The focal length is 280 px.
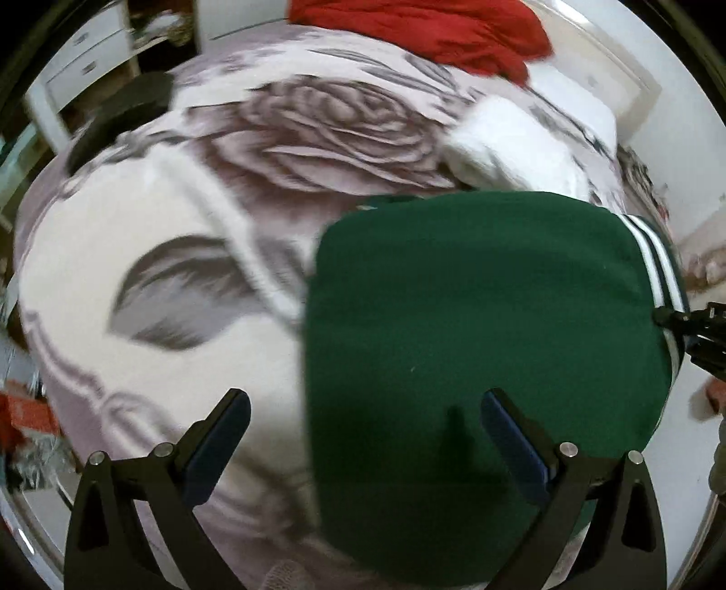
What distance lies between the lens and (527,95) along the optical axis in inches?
25.97

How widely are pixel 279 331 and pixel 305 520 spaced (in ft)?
0.618

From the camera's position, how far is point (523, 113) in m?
0.372

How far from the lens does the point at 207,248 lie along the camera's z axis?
10.40 inches

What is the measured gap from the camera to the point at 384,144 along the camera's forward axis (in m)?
0.378

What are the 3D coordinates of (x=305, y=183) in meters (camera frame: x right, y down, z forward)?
(-0.072, -0.158, 0.319)

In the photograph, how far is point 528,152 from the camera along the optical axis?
330 millimetres

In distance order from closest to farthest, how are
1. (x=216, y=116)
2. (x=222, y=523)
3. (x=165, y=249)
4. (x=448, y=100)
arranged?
(x=222, y=523) → (x=165, y=249) → (x=216, y=116) → (x=448, y=100)

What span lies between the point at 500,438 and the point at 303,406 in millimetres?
190

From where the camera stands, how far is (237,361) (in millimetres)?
241

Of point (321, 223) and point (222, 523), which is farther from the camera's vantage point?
point (321, 223)

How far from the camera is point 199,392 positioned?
222mm

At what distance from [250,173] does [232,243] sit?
110mm

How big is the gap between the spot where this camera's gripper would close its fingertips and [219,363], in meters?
0.172

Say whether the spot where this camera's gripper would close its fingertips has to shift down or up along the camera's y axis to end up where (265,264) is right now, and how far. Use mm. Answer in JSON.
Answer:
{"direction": "up", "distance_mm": 82}

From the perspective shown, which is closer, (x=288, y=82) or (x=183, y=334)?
(x=183, y=334)

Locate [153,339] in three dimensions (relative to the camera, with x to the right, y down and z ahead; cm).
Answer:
(-21.1, 2.9, 22.3)

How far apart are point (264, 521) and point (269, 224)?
31.0cm

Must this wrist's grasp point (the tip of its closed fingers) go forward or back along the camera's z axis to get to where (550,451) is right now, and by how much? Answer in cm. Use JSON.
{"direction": "back", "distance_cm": 6.7}

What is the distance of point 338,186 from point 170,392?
30.3cm

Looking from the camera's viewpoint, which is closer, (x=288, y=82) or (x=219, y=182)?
(x=219, y=182)

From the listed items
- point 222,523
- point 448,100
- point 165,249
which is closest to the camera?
point 222,523

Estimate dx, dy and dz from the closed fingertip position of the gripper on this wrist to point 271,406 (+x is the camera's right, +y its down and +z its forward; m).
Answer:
(-0.084, 0.053, 0.105)

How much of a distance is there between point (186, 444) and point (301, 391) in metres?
0.182

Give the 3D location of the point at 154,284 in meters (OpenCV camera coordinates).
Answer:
(-0.224, -0.028, 0.239)

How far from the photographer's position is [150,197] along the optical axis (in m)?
0.268

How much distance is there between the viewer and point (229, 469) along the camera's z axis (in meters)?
0.207
